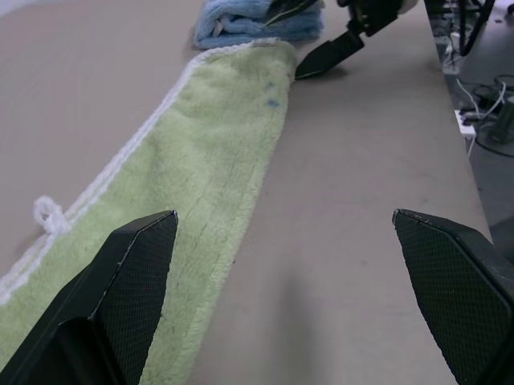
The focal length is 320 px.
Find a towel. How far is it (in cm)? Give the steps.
Location: (227, 22)
Opposite edges: (197, 24), (322, 24)
Apparent size = 322 - 197 = 125 px
Physical size ≈ 14.6 cm
Distance = focal length * physical size / apparent size = 320 * 14.6 / 125 = 37.4 cm
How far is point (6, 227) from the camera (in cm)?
20.5
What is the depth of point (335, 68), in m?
0.302
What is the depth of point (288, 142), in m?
0.233
